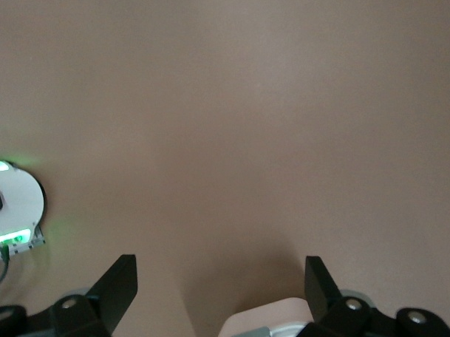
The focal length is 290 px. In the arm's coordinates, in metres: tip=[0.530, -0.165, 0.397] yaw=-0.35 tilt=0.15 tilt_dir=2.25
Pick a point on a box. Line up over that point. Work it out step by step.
Box: at (266, 315)
Going straight down, the gripper lands at: (261, 191)
Error right in the picture: about 0.008 m
Error up in the picture: about -0.207 m
Picture right, in the arm's axes = (cos(yaw), sin(yaw)) = (cos(-0.35), sin(-0.35)) = (0.939, -0.343)
Picture up, in the arm's axes = (-sin(yaw), cos(yaw)) = (0.343, 0.939)
Move = error right * picture right + error up * picture up = 0.008 * (0.939, -0.343) + (-0.207) * (0.343, 0.939) = (-0.063, -0.197) m
Goal = tip + move = (0.530, -0.165) + (-0.063, -0.197) = (0.467, -0.362) m
Length of the move = sqrt((-0.063)^2 + (-0.197)^2) = 0.207 m
Already lined up (within 0.02 m)? 0.207 >= 0.02, so no
